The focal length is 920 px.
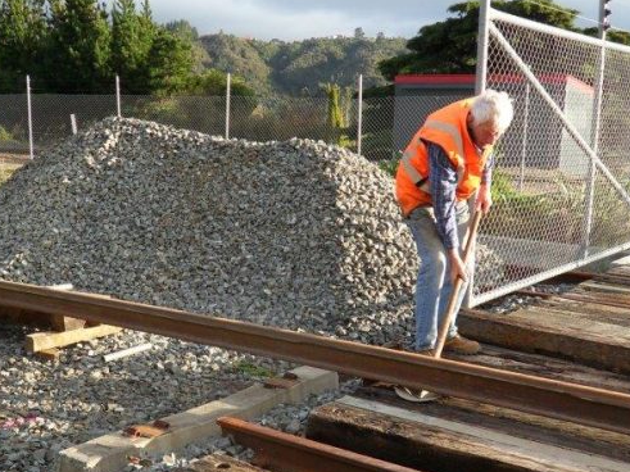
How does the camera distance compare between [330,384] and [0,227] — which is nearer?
[330,384]

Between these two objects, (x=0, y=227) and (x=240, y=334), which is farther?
(x=0, y=227)

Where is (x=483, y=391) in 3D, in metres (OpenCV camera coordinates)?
(0.80, 0.75, 4.42)

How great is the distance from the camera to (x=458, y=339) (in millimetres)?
6548

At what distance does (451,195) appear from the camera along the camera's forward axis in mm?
5743

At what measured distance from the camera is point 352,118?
25.8 meters

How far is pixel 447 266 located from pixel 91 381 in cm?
262

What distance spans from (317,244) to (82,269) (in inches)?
107

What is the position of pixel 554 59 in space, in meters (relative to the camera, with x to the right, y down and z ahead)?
(2.18, -1.60, 8.62)

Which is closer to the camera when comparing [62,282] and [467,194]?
[467,194]

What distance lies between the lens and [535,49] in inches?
315

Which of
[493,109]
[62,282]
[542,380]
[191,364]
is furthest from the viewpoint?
[62,282]

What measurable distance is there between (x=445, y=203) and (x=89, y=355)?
122 inches

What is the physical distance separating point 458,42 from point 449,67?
911 millimetres

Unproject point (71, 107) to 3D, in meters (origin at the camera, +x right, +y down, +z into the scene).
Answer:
(-7.23, -3.83, 27.17)

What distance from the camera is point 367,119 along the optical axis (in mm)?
24814

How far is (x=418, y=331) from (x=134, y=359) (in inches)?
89.7

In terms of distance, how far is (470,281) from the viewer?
275 inches

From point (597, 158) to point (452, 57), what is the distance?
2588 centimetres

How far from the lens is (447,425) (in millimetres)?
4864

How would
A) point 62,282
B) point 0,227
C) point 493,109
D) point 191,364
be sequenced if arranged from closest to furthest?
point 493,109, point 191,364, point 62,282, point 0,227

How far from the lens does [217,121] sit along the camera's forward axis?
83.7 feet

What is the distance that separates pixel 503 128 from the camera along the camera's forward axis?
5.72 metres
